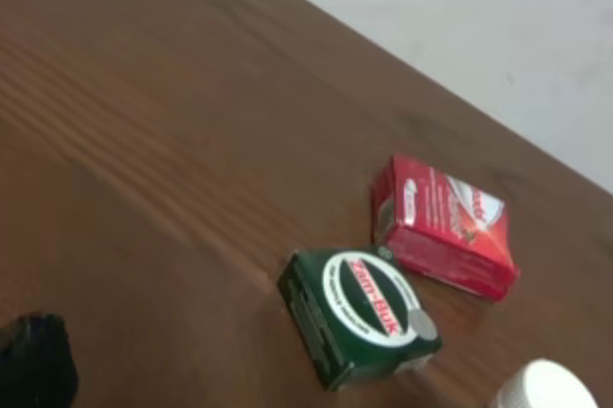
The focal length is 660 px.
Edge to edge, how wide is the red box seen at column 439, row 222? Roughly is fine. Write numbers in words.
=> Nine centimetres.
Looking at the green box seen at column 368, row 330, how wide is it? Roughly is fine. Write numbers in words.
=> Six centimetres.
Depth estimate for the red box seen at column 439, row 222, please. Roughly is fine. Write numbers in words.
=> Thirty-eight centimetres.
